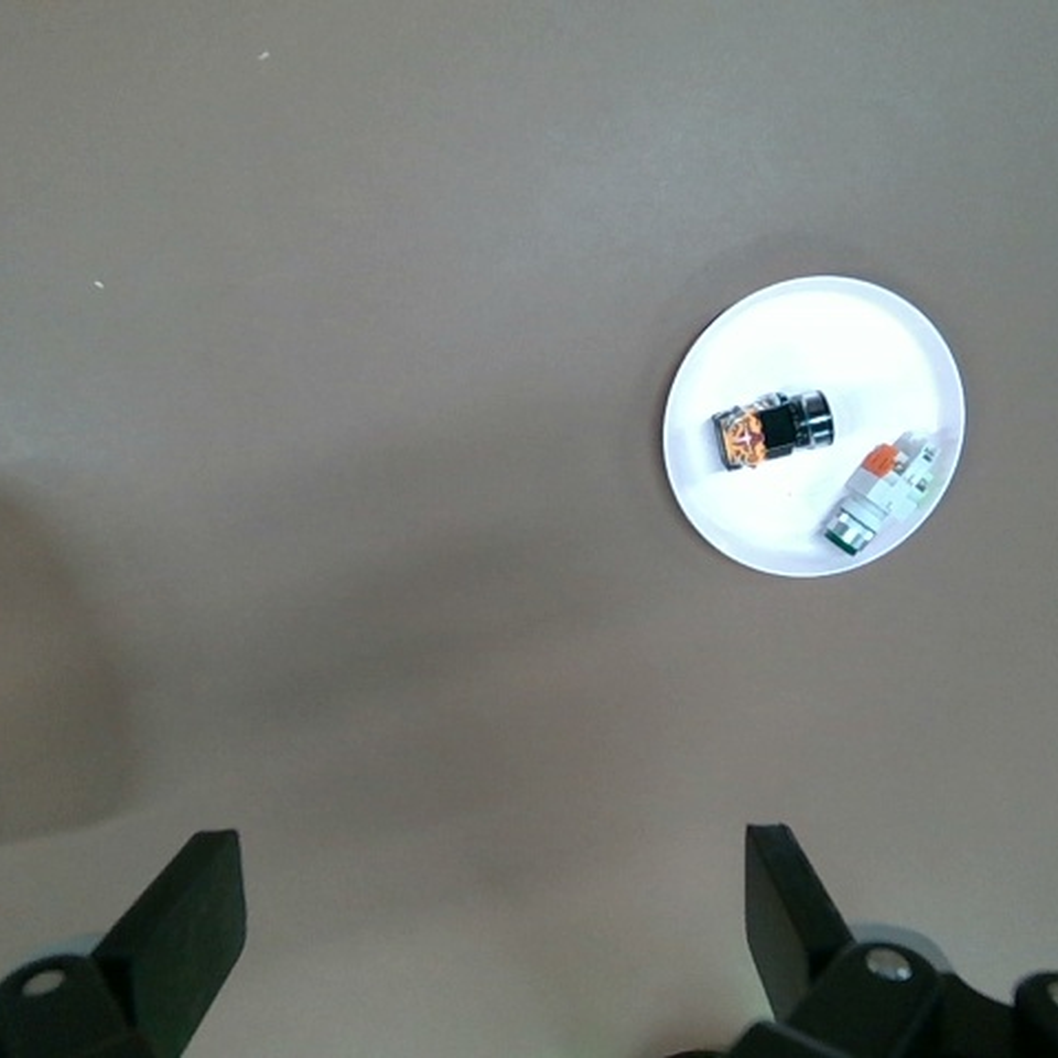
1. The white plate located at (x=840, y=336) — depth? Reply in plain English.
Along the camera's viewing axis, the white plate located at (x=840, y=336) is 52.2 cm out.
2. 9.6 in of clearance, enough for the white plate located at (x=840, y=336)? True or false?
True
